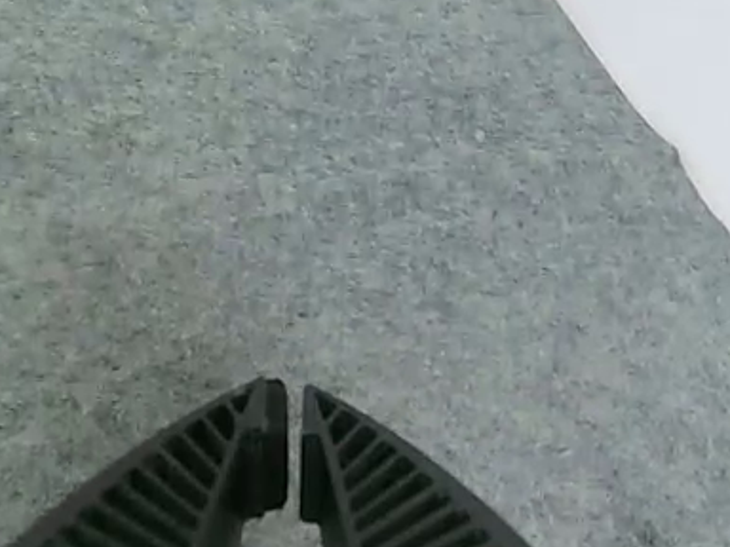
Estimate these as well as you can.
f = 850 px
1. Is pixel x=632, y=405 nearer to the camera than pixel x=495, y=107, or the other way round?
Pixel x=632, y=405.
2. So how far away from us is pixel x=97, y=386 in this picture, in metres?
Roughly 0.306 metres.
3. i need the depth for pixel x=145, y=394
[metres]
Roughly 0.312 metres.
